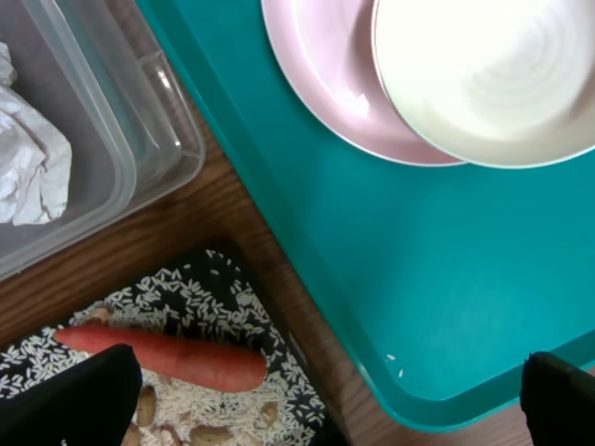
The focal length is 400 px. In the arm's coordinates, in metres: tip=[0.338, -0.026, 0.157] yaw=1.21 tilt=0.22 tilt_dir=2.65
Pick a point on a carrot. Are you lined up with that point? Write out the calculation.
Carrot: at (222, 367)
Going straight down, the gripper lands at: (323, 217)
Gap right in the picture ≈ -0.061 m
Gap up in the picture ≈ -0.088 m
Picture right, in the arm's axes = (cos(yaw), sin(yaw)) = (cos(1.21), sin(1.21)) = (0.353, 0.936)
Picture up, in the arm's axes = (-sin(yaw), cos(yaw)) = (-0.936, 0.353)
Move = gap right * picture right + gap up * picture up = -0.061 * (0.353, 0.936) + (-0.088) * (-0.936, 0.353) = (0.061, -0.088) m
Goal = tip + move = (0.338, -0.026) + (0.061, -0.088) = (0.399, -0.114) m
Length of the move = sqrt(0.061^2 + (-0.088)^2) = 0.107 m
Lined up (within 0.02 m)? 0.107 >= 0.02, so no
